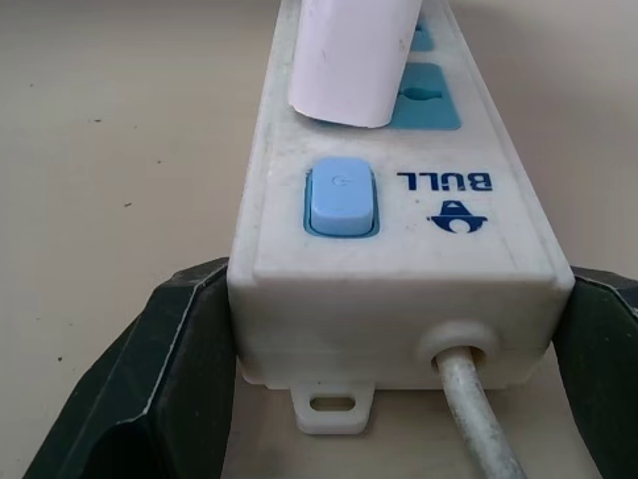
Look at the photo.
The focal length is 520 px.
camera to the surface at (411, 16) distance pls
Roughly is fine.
It's roughly 0.09 m from the lens.
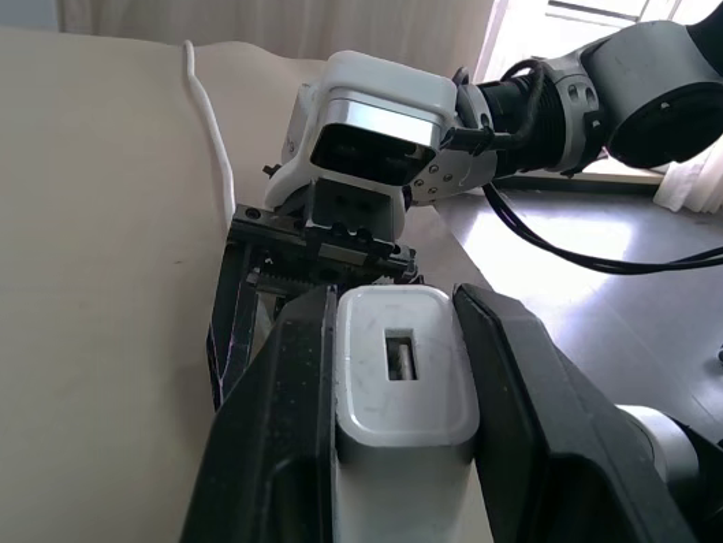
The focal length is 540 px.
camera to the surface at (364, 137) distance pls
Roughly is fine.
It's roughly 0.19 m from the lens.
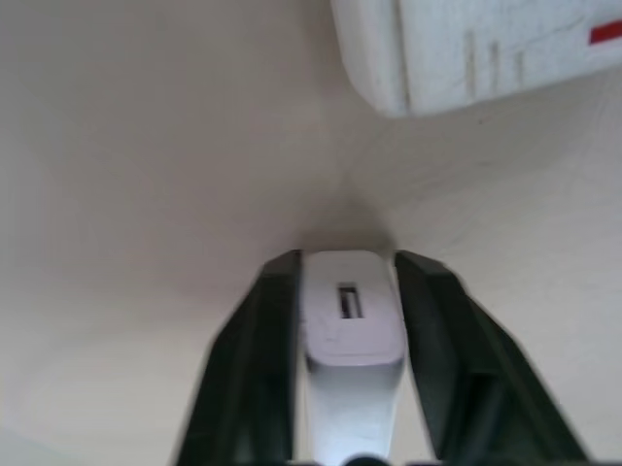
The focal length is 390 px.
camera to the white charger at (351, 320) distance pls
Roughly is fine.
It's roughly 0.09 m from the lens.
